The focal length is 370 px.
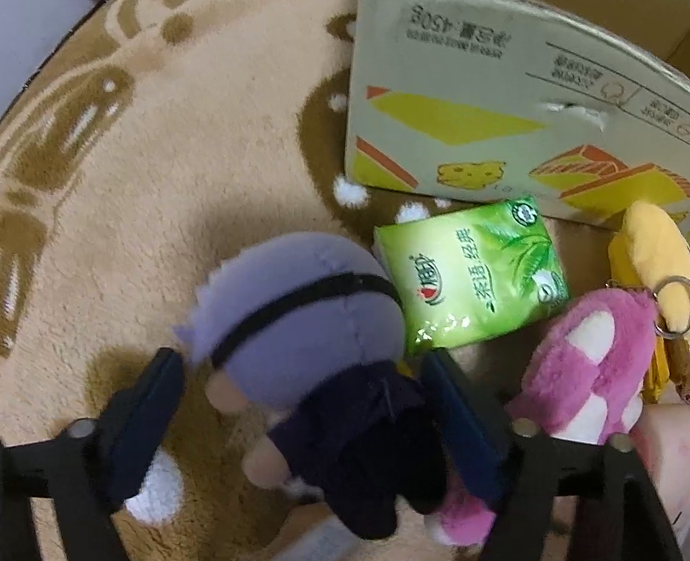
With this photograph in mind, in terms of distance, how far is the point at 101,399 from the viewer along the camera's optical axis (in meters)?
0.134

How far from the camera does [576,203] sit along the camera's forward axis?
152 mm

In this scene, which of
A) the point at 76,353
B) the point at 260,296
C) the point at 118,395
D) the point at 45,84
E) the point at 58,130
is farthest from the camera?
the point at 45,84

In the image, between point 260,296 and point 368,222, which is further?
point 368,222

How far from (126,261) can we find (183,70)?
12.3 cm

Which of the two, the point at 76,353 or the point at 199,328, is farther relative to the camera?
the point at 76,353

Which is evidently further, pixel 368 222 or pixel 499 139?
pixel 368 222

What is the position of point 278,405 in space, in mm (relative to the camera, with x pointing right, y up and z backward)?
(-18, -35, -98)

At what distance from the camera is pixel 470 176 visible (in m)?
0.144

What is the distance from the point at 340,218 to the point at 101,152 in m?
0.142

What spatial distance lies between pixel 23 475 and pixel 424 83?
14.4cm

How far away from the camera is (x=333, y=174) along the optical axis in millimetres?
169

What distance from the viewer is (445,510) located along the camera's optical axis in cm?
10.7

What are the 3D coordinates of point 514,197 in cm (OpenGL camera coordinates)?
(7.9, 3.7, -15.4)

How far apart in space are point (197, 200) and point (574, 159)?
167mm

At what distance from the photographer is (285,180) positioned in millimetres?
168

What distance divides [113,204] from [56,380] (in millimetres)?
96

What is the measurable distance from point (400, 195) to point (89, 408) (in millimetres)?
178

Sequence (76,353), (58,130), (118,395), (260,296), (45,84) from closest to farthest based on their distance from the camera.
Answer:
(118,395) < (260,296) < (76,353) < (58,130) < (45,84)

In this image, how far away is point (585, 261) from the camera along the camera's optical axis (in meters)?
0.168

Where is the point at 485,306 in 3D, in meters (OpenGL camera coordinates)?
(0.052, -0.010, -0.131)

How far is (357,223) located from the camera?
0.165 metres

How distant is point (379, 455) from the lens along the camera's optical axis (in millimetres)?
84
